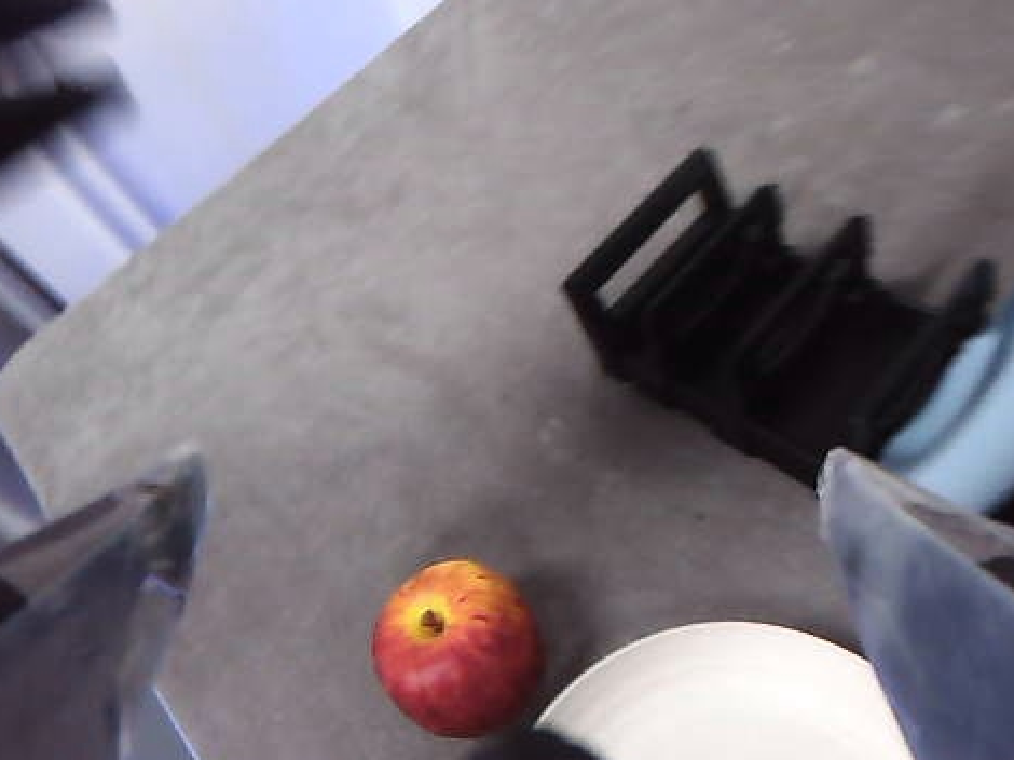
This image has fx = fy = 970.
- breadth of the apple near (451, 644): 3.0in
- sensor-to-apple near (451, 644) distance: 16.4in
